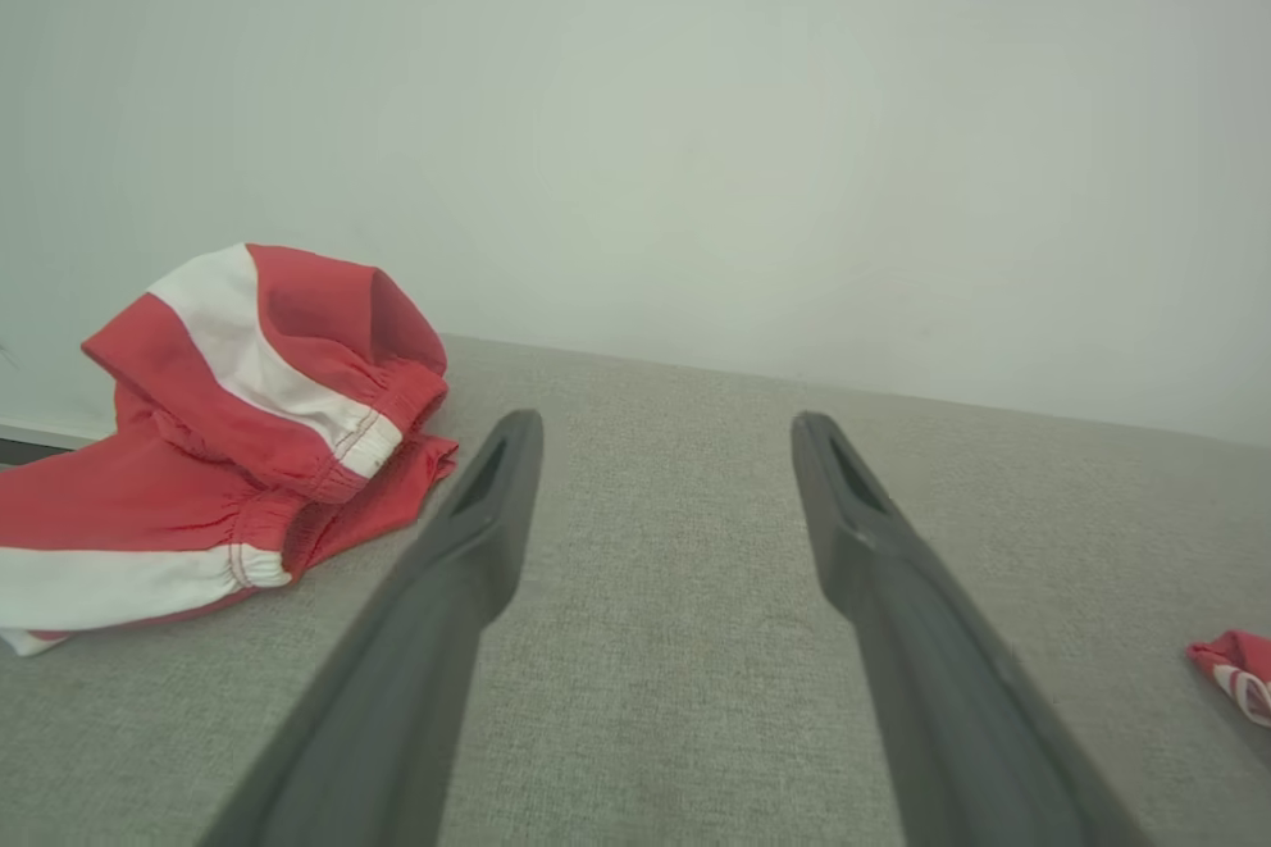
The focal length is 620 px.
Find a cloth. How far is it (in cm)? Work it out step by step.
Pixel: (269, 460)
Edges: (108, 326), (241, 596)
Size in pixels = sqrt((241 - 108)**2 + (596 - 326)**2) = 301 px
Real size ~ 10.7 cm
Distance = focal length * real size / size in pixels = 620 * 10.7 / 301 = 22.0 cm
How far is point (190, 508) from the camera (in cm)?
22.7
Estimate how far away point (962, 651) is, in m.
0.06
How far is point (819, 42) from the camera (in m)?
0.52
